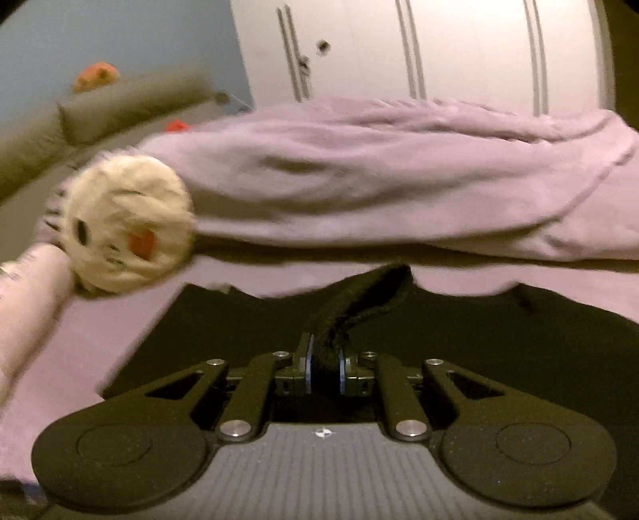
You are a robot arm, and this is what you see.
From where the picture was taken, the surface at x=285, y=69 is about 1.630 m away.
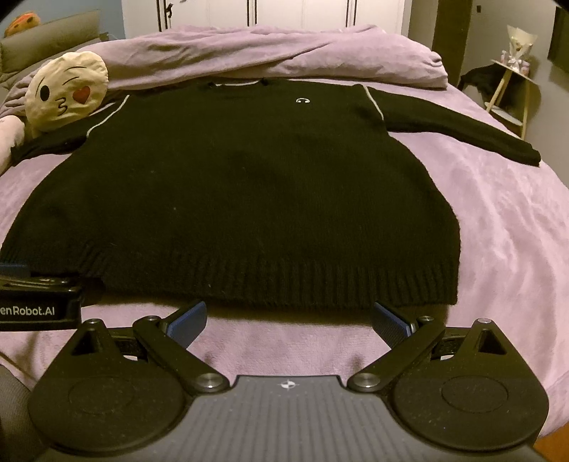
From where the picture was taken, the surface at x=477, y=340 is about 0.067 m away.
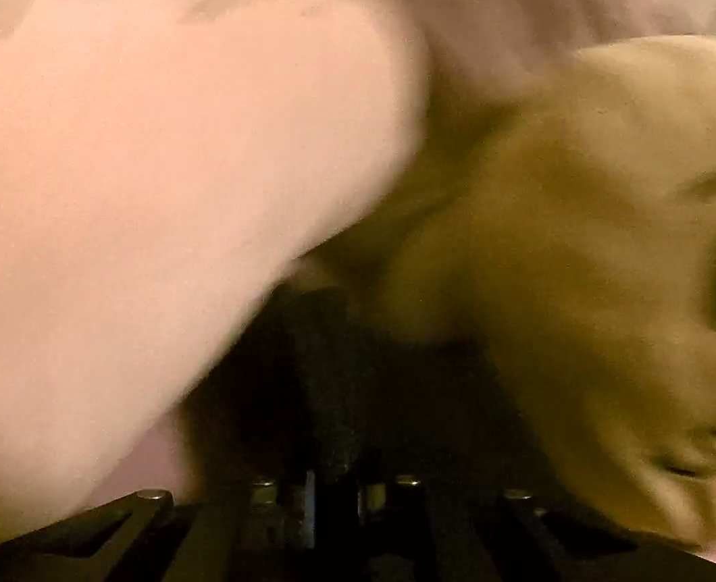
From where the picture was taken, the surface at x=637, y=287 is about 0.164 m away.
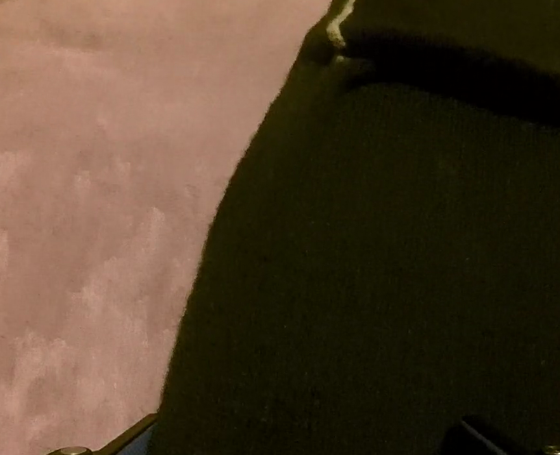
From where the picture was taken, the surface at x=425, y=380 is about 0.148 m away.
